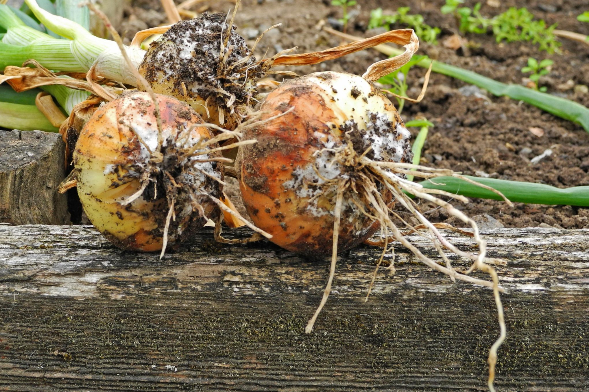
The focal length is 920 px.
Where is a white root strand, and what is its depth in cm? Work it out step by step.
Pixel: (332, 257)
Endpoints: (309, 334), (344, 182)
Apparent size = √((344 − 309)² + (334 − 182)²) = 156 px
Actual size ≈ 7.4 cm
Depth = focal length × actual size ÷ apparent size = 920 × 7.4 ÷ 156 = 43.6 cm
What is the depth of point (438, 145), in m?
0.756
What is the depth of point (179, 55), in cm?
51.7
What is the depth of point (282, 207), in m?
0.450
